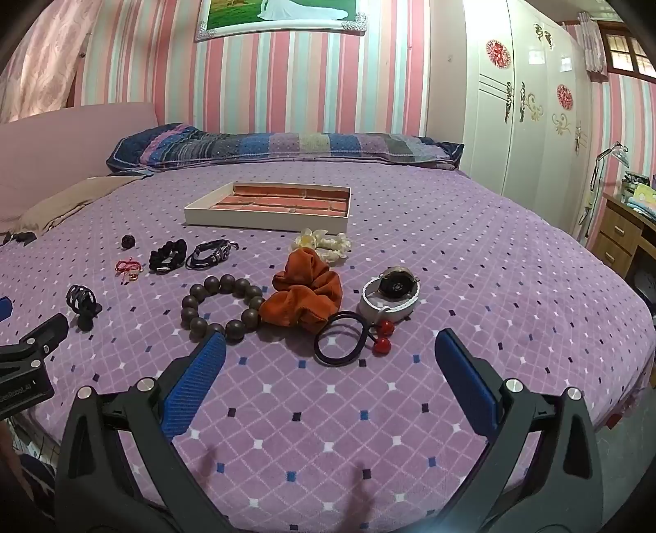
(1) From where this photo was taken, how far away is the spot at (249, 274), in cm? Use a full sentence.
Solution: The spot at (249, 274) appears at a camera distance of 31.7 cm.
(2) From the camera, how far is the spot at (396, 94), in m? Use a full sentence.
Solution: The estimated depth of the spot at (396, 94) from the camera is 1.643 m.
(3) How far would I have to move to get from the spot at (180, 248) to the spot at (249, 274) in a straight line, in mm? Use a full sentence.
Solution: The spot at (180, 248) and the spot at (249, 274) sit about 128 mm from each other.
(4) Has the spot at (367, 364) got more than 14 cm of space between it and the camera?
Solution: Yep.
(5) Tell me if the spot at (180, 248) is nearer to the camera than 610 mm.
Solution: Yep.
